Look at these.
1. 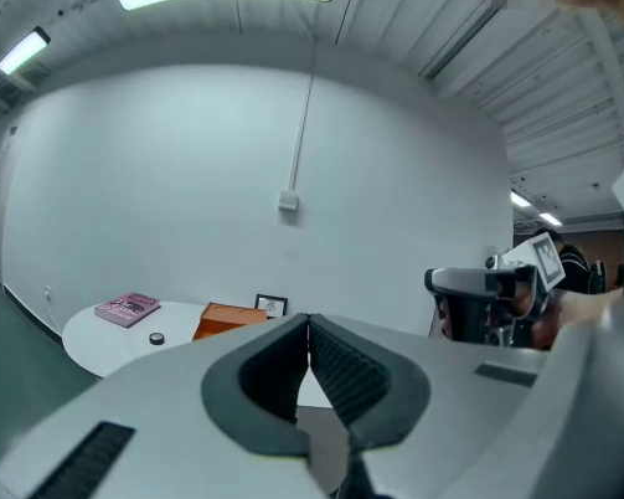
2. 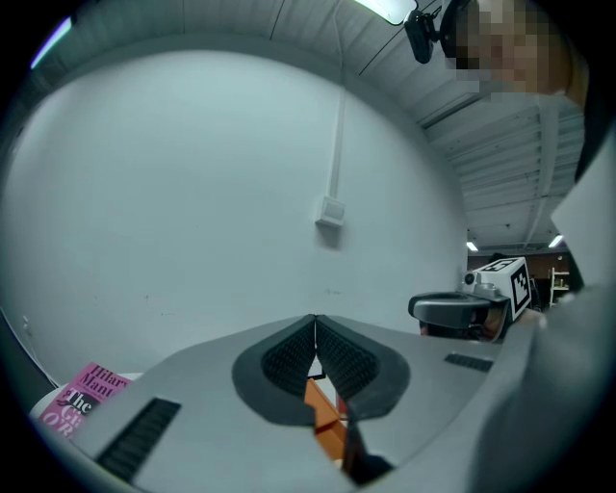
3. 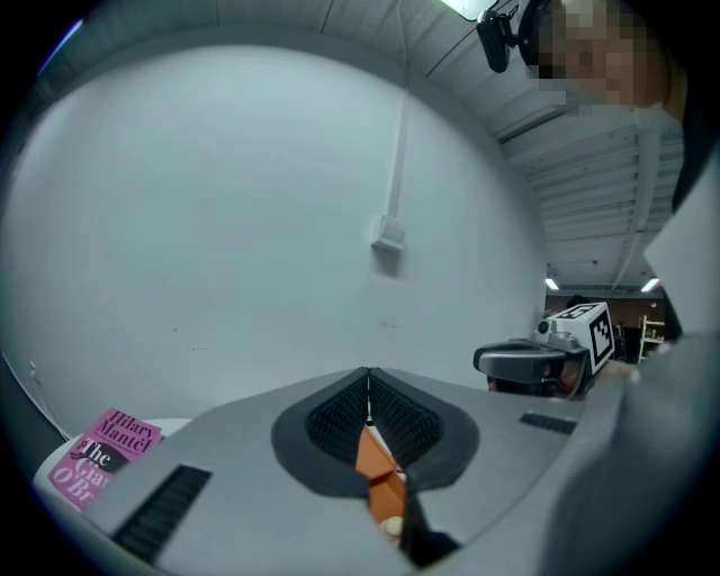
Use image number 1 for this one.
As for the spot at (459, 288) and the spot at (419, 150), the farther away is the spot at (419, 150).
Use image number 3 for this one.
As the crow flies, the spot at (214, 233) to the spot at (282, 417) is 48 cm.
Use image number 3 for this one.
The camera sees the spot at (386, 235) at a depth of 45 cm.
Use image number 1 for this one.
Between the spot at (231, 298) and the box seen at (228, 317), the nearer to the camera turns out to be the box seen at (228, 317).
